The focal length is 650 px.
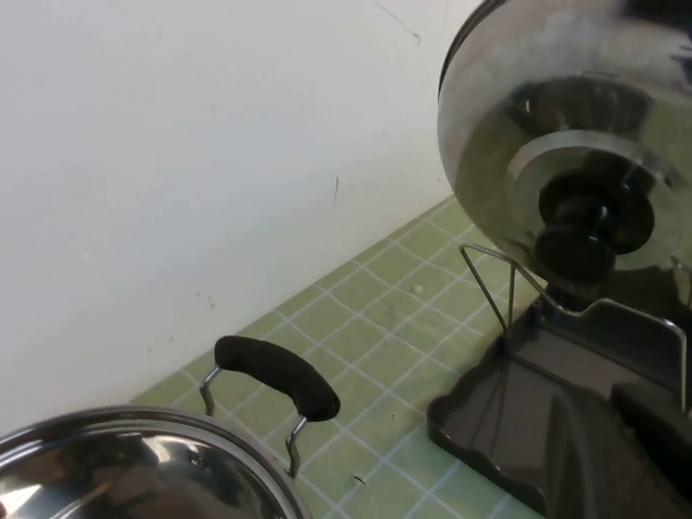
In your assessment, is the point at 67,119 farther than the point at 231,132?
No

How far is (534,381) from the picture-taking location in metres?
0.529

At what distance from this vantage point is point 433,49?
2.074 ft

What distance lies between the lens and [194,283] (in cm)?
54.6

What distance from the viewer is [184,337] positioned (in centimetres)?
56.5

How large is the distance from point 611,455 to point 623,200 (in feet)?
0.779

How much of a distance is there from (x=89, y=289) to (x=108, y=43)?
0.570 ft

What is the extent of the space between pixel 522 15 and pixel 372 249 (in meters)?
0.414

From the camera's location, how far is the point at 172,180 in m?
0.487

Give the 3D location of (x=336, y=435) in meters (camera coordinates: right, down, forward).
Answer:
(-0.004, 0.130, 0.510)

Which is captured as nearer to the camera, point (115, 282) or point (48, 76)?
point (48, 76)

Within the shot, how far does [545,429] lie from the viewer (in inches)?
19.29

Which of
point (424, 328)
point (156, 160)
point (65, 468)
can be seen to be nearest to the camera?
point (65, 468)

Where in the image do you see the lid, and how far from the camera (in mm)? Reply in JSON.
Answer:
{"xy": [572, 141], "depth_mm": 297}

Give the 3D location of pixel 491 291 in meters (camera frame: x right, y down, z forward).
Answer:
(0.142, 0.022, 0.620)

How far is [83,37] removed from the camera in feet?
1.306

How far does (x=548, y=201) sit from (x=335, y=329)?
31.7 centimetres

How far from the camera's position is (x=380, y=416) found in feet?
1.699
